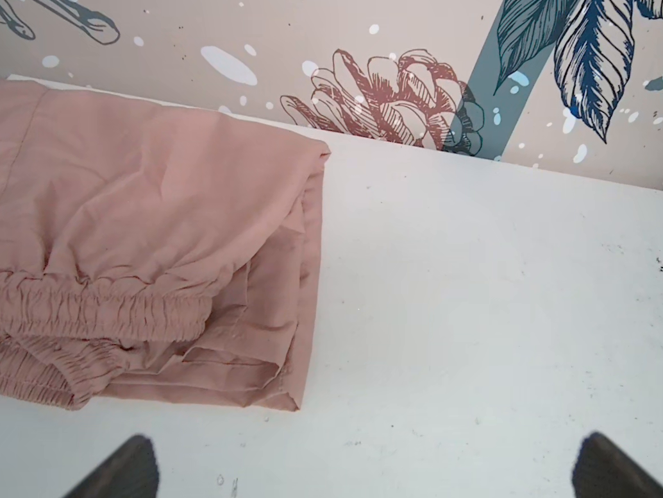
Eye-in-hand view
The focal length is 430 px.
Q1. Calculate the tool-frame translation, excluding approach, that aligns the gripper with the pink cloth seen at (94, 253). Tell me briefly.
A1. You'd move 19.6 centimeters left and 8.5 centimeters down.

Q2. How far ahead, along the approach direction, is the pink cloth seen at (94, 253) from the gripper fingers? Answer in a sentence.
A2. In the pointing direction, the distance still to close between the jaws and the pink cloth seen at (94, 253) is 21.4 centimeters.

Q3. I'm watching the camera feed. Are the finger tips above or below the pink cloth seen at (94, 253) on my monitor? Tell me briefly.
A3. The finger tips appear below the pink cloth seen at (94, 253) in the image.

